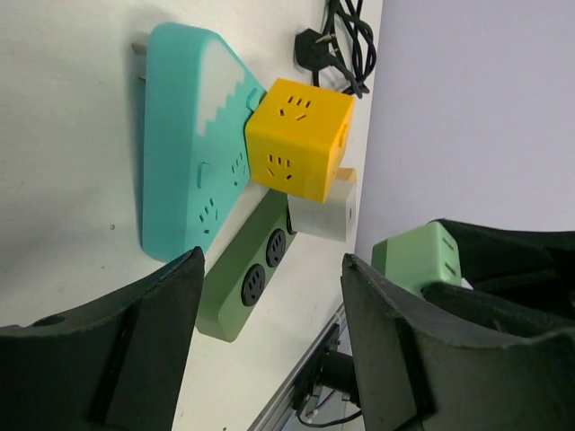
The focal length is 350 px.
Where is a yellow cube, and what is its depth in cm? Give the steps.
Position in the image: (298, 127)
Edges: (281, 191), (310, 85)
Size in pixels = sqrt((310 - 281)**2 + (191 - 85)**2) = 110 px
Physical size ~ 7.7 cm
Distance = focal length * physical size / size in pixels = 350 * 7.7 / 110 = 24.5 cm
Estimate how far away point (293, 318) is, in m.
0.487
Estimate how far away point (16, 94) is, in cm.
14.3
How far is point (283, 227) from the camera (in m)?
0.337
